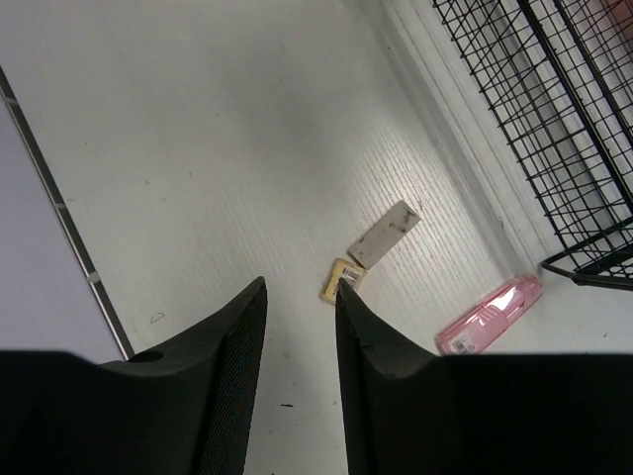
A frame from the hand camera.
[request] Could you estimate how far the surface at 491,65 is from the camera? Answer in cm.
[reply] 28.8 cm.
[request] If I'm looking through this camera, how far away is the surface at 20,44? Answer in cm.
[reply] 31.1 cm.
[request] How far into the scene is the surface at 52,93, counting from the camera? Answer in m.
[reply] 0.309 m.
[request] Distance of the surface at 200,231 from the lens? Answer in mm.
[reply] 299 mm.
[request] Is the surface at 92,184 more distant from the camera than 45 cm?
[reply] No.
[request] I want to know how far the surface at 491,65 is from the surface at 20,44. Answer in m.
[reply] 0.373 m.
